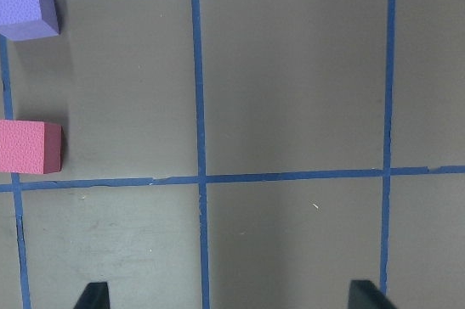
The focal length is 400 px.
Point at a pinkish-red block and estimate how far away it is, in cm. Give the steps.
Location: (25, 147)
Edge pixels: (24, 173), (27, 120)
Span in pixels = √((27 - 24)² + (173 - 120)²) = 53 px
Actual span ≈ 5.9 cm
Distance from the camera = focal length × actual span / span in pixels = 400 × 5.9 / 53 = 44.5 cm
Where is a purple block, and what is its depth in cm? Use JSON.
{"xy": [18, 11], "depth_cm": 42.5}
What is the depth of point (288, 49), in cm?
49.7
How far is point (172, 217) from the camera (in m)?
0.521
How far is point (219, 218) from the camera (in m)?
0.523
